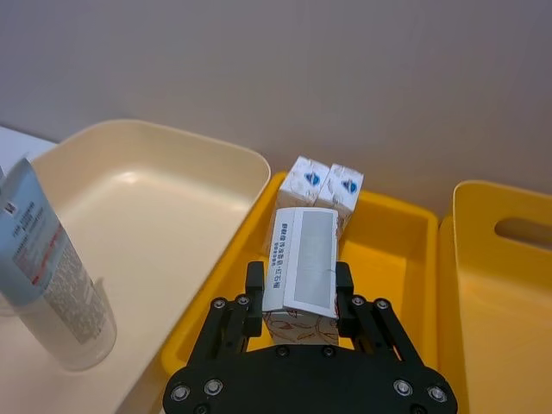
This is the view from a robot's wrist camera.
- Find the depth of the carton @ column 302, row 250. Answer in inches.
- 6.3 inches.
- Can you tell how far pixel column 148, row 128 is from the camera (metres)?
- 0.436 metres.
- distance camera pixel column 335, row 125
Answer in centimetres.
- 34.8 centimetres.
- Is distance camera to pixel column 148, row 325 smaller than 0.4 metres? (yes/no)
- Yes.
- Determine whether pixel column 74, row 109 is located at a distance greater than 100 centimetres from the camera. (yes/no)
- No.
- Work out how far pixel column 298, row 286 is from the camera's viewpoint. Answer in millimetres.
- 152 millimetres.
